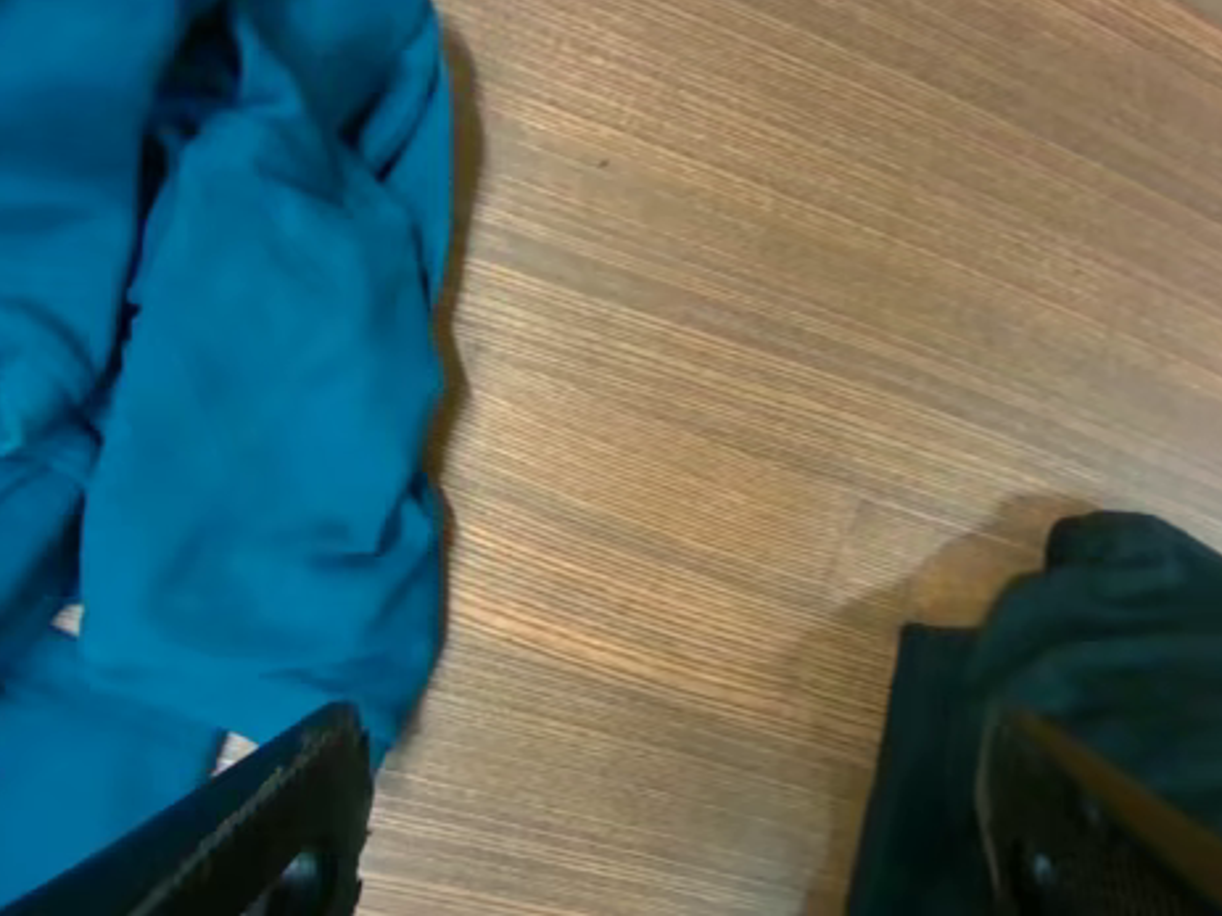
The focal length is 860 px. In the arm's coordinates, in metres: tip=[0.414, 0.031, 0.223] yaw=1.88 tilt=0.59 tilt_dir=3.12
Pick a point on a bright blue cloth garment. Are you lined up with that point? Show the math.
Bright blue cloth garment: at (143, 141)
Where the gripper would land: (545, 587)
Offset right in the picture: about -0.124 m
Offset up in the picture: about 0.133 m
Picture right, in the arm's axes = (cos(yaw), sin(yaw)) = (cos(1.88), sin(1.88)) = (-0.304, 0.953)
Picture up, in the arm's axes = (-sin(yaw), cos(yaw)) = (-0.953, -0.304)
Move = offset right * picture right + offset up * picture up = -0.124 * (-0.304, 0.953) + 0.133 * (-0.953, -0.304) = (-0.089, -0.159) m
Goal = tip + move = (0.414, 0.031) + (-0.089, -0.159) = (0.325, -0.128) m
Length of the move = sqrt((-0.089)^2 + (-0.159)^2) = 0.182 m
Lined up (within 0.02 m)? 0.182 >= 0.02, so no
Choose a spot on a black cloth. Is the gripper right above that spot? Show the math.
Black cloth: at (1165, 650)
Where the gripper would land: (545, 587)
Offset right in the picture: about 0.232 m
Offset up in the picture: about -0.022 m
Picture right, in the arm's axes = (cos(yaw), sin(yaw)) = (cos(1.88), sin(1.88)) = (-0.304, 0.953)
Picture up, in the arm's axes = (-sin(yaw), cos(yaw)) = (-0.953, -0.304)
Move = offset right * picture right + offset up * picture up = 0.232 * (-0.304, 0.953) + (-0.022) * (-0.953, -0.304) = (-0.050, 0.228) m
Goal = tip + move = (0.414, 0.031) + (-0.050, 0.228) = (0.364, 0.259) m
Length of the move = sqrt((-0.050)^2 + 0.228^2) = 0.233 m
Lined up (within 0.02 m)? 0.233 >= 0.02, so no
